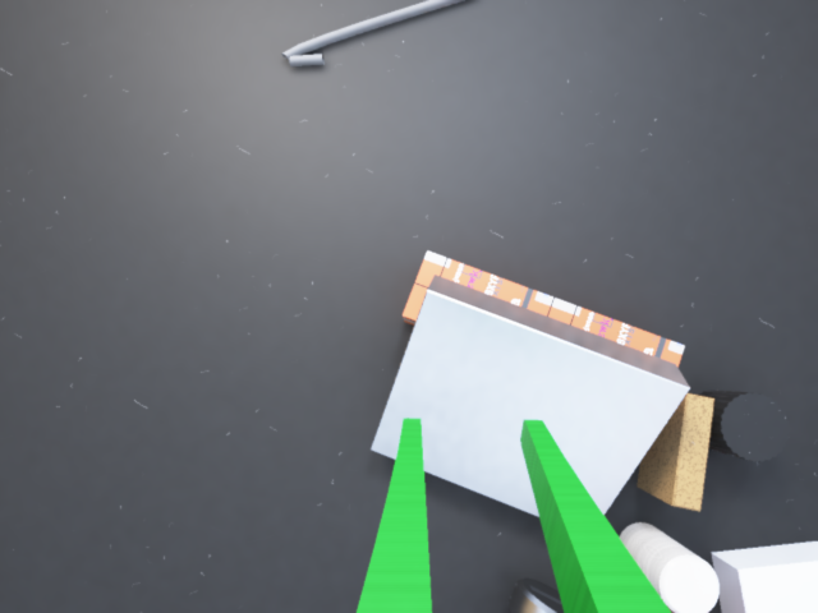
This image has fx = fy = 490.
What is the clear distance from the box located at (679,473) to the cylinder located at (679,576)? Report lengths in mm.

18

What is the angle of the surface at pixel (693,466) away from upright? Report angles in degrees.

90

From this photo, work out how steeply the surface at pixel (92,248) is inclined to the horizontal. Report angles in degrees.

0

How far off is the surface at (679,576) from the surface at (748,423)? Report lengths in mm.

80

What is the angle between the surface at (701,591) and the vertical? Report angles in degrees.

90

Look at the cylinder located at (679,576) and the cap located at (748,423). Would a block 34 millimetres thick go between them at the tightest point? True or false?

True.

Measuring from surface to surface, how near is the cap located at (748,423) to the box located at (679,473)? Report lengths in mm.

8

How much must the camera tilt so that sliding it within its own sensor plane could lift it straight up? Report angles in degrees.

83

